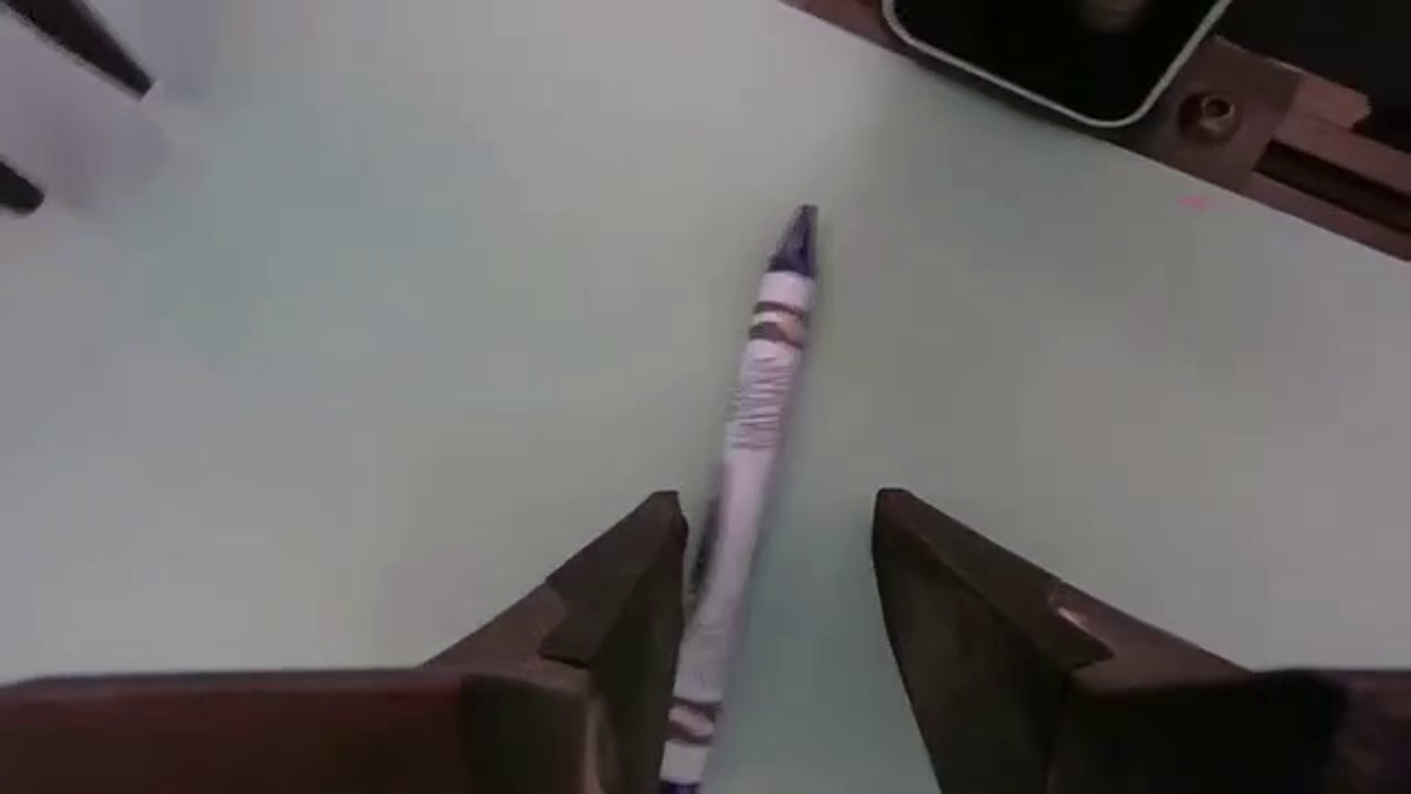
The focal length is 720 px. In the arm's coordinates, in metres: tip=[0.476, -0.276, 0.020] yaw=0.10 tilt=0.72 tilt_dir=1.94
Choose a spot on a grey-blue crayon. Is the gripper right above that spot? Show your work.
Grey-blue crayon: pixel (750, 376)
Spot straight below the gripper: (777, 527)
Error right in the picture ≈ -0.003 m
Error up in the picture ≈ 0.023 m
Picture right, in the arm's axes = (cos(yaw), sin(yaw)) = (cos(0.10), sin(0.10)) = (0.995, 0.100)
Picture up, in the arm's axes = (-sin(yaw), cos(yaw)) = (-0.100, 0.995)
Move = error right · picture right + error up · picture up = -0.003 · (0.995, 0.100) + 0.023 · (-0.100, 0.995) = (-0.005, 0.023) m
Goal = tip + move = (0.476, -0.276) + (-0.005, 0.023) = (0.471, -0.253) m
Distance to move = √((-0.005)² + 0.023²) = 0.024 m
Lined up (within 0.02 m)? 0.024 ≥ 0.02, so no
